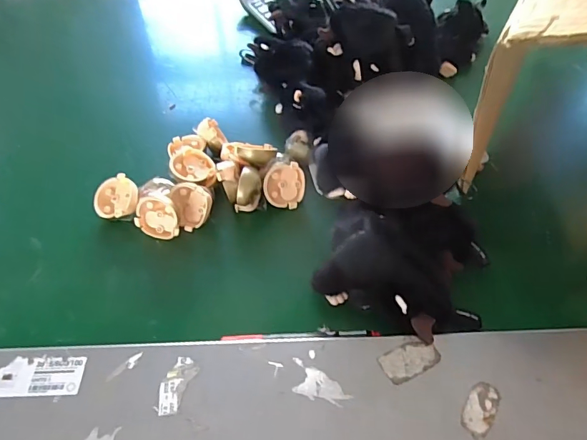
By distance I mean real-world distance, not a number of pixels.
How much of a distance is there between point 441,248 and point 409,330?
3.95 inches

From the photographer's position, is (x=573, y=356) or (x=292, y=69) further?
(x=292, y=69)

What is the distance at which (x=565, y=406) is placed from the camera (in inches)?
13.23

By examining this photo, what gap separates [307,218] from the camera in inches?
19.61

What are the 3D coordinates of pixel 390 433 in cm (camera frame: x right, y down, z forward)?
(7.3, 16.1, 33.0)

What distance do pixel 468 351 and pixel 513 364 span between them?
0.035 metres

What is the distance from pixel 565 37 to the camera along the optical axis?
0.313 meters

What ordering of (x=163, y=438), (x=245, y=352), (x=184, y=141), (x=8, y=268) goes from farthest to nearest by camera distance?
(x=184, y=141)
(x=8, y=268)
(x=245, y=352)
(x=163, y=438)

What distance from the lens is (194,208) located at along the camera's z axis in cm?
47.9

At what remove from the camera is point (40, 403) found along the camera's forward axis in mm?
351

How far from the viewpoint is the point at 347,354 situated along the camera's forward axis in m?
0.369

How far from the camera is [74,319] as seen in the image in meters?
0.432

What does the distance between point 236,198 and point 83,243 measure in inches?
6.84

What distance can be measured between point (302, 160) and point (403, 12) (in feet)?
0.844

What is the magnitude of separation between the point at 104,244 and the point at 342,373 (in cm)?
29.0

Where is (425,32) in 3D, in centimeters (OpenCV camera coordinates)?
(17.8, -25.2, 58.9)

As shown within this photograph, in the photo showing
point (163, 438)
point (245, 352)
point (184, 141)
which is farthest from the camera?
point (184, 141)

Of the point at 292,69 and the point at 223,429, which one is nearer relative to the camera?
the point at 223,429

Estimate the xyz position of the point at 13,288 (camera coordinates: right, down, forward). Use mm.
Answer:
(-289, 70, 452)

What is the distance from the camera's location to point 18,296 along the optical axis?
447 mm

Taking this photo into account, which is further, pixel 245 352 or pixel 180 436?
pixel 245 352

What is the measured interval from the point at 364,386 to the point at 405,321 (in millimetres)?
69

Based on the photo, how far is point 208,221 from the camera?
1.626 ft
